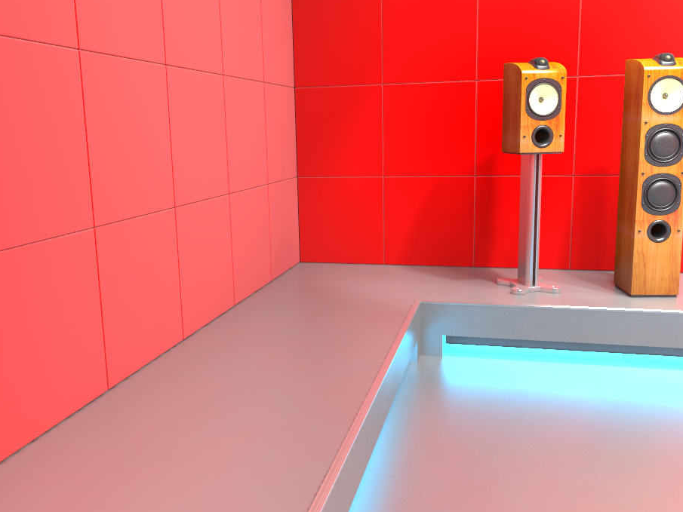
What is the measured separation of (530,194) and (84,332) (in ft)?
6.70

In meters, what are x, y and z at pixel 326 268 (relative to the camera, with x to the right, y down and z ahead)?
(-0.08, 0.07, 3.74)

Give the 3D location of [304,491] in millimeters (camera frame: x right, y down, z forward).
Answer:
(-80, 507, 1445)

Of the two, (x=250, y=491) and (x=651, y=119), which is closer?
(x=250, y=491)

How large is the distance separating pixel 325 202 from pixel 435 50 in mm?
1019

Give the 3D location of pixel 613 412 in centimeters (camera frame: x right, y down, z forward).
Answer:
(97, 56, 240)

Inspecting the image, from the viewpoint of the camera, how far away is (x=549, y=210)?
3552mm

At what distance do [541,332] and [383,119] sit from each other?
147 cm

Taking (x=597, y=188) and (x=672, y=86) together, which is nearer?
(x=672, y=86)

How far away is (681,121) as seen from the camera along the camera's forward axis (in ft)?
9.33

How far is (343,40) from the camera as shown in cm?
363

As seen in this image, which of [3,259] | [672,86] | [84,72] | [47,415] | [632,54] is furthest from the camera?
[632,54]

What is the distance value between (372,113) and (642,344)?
1.80 meters

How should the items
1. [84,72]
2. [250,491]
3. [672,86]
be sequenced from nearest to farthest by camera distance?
[250,491], [84,72], [672,86]

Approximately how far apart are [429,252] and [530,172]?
0.86 m

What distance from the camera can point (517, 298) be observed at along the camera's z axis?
301 cm

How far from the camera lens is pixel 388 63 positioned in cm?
360

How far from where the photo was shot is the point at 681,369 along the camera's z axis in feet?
9.24

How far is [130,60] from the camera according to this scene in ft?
6.87

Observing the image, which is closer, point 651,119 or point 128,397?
point 128,397

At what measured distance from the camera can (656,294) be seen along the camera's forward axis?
298 cm

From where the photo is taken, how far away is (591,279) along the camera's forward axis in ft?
11.0

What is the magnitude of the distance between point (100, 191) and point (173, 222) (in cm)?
46
